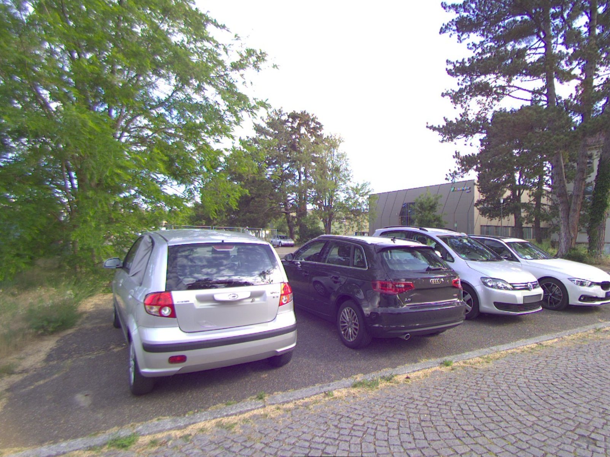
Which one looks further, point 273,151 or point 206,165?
point 273,151

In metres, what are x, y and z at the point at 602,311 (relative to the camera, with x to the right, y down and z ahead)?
(6.06, 1.63, 7.21)

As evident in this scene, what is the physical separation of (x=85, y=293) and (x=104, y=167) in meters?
3.38

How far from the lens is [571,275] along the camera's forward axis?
7336 mm

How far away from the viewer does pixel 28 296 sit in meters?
6.14

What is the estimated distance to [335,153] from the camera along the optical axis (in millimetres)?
50695

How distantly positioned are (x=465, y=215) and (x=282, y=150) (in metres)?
30.7

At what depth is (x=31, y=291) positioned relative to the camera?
6.62 metres

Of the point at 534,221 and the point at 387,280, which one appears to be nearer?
the point at 387,280

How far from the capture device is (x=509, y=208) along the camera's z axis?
41.0 metres

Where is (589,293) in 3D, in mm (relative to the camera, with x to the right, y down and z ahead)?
(5862, 1275, 7314)

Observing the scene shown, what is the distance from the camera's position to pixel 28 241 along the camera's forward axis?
7242 millimetres

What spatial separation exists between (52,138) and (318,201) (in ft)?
167

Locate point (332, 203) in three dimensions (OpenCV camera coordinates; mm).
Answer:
(3453, -2882, 45920)

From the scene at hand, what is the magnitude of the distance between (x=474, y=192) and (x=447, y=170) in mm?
40770

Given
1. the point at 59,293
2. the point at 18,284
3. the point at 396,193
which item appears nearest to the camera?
the point at 59,293

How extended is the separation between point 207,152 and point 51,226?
370 cm

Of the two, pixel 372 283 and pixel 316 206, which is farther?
pixel 316 206

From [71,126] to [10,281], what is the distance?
3.81 meters

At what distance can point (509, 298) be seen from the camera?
20.2 ft

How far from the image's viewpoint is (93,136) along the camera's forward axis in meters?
5.95

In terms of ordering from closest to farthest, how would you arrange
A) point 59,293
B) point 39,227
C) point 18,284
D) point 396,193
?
point 59,293 → point 18,284 → point 39,227 → point 396,193

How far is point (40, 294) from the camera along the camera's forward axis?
21.1 ft
